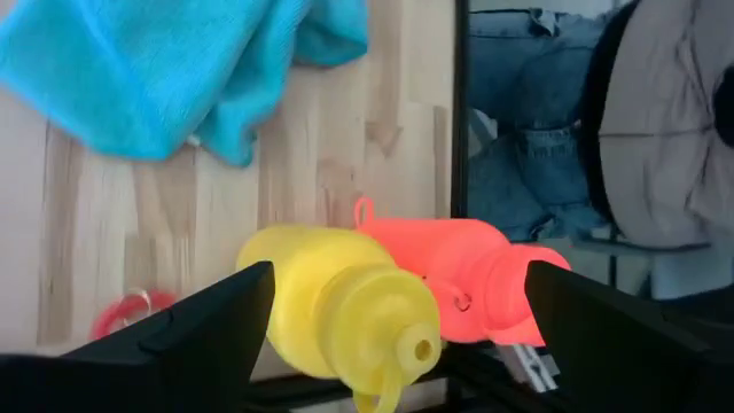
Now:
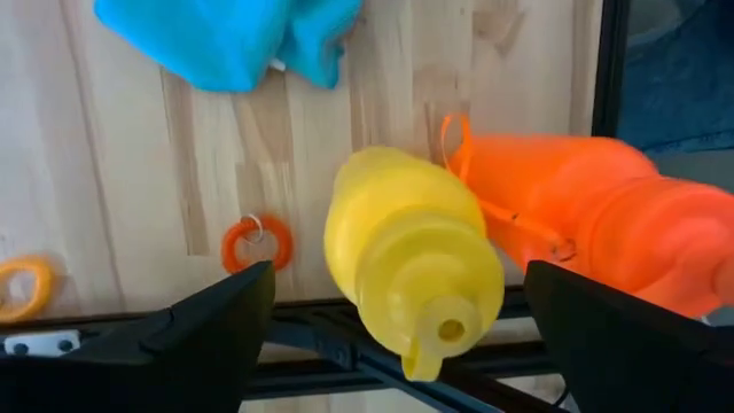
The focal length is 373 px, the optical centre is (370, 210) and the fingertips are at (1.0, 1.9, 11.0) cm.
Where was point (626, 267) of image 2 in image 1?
[512, 308]
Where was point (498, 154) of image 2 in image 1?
[397, 232]
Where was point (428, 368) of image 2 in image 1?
[392, 399]
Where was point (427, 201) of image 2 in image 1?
[369, 259]
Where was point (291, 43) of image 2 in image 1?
[212, 122]
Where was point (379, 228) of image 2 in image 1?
[334, 283]
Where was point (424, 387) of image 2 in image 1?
out of view
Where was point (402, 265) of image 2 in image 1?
[368, 306]
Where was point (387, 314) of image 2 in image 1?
[356, 353]
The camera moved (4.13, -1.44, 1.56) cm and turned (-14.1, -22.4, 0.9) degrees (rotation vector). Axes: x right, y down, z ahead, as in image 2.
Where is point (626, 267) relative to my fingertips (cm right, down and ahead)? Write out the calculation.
In image 1: (512, 308)
Lens distortion: small
Without the rotation = (512, 308) rotated by (14.1, 22.4, -0.9) degrees = (711, 222)
Disparity in x = 711 - 626 = 85 px
Pixels from centre = 711 - 370 = 341 px
Depth = (focal length × move right - pixels from centre × move ahead) / disparity = (373 × 4.13 - 341 × 1.56) / 85 = (1540.49 - 531.96) / 85 = 1008.53 / 85 = 11.9 cm
Right of the camera ≈ 8.3 cm
Down from the camera ≈ 1.9 cm
From the fingertips = (right, down, depth) - fingertips = (8.3, 1.9, 11.9) - (1.0, 1.9, 11.0) = (7.3, 0.0, 0.9) cm
Is that point where the fingertips would close? no
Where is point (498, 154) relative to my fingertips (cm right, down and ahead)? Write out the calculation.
In image 1: (397, 232)
Lens distortion: small
Without the rotation = (397, 232) rotated by (14.1, 22.4, -0.9) degrees = (559, 133)
Disparity in x = 559 - 498 = 61 px
Pixels from centre = 559 - 370 = 189 px
Depth = (focal length × move right - pixels from centre × move ahead) / disparity = (373 × 4.13 - 189 × 1.56) / 61 = (1540.49 - 294.84) / 61 = 1245.65 / 61 = 20.4 cm
Right of the camera = (x - centre x) × depth / focal length = (498 - 370) × 20.4 / 373 = 7.0 cm
Down from the camera = (y - centre y) × depth / focal length = (154 - 210) × 20.4 / 373 = -3.1 cm
From the fingertips = (right, down, depth) - fingertips = (7.0, -3.1, 20.4) - (1.0, 1.9, 11.0) = (6.0, -5.0, 9.4) cm
Is that point where the fingertips would close? no
